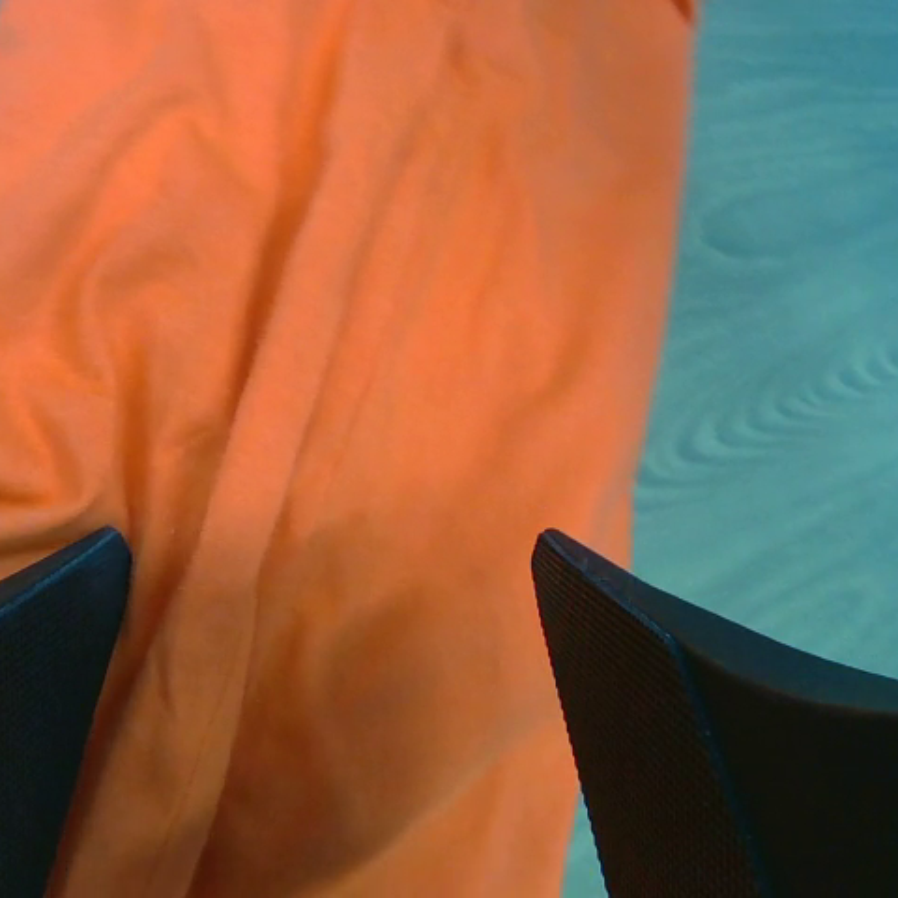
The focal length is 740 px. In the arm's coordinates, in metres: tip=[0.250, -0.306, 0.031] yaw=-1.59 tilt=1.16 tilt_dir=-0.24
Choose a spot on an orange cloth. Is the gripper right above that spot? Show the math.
Orange cloth: at (281, 289)
Going straight down, the gripper lands at: (285, 559)
Error right in the picture ~ -0.004 m
Error up in the picture ~ 0.064 m
Picture right, in the arm's axes = (cos(yaw), sin(yaw)) = (cos(-1.59), sin(-1.59)) = (-0.019, -1.000)
Picture up, in the arm's axes = (-sin(yaw), cos(yaw)) = (1.000, -0.019)
Move = error right * picture right + error up * picture up = -0.004 * (-0.019, -1.000) + 0.064 * (1.000, -0.019) = (0.064, 0.003) m
Goal = tip + move = (0.250, -0.306) + (0.064, 0.003) = (0.314, -0.303) m
Distance to move = sqrt(0.064**2 + 0.003**2) = 0.064 m
Lined up (within 0.02 m)? 0.064 >= 0.02, so no
